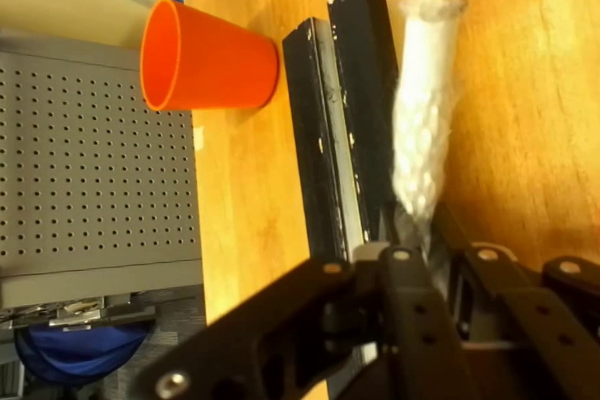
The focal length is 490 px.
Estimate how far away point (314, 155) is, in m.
0.240
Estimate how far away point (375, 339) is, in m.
0.125
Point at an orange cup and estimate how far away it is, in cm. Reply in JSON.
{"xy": [209, 62], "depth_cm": 33.0}
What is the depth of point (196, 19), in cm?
32.5
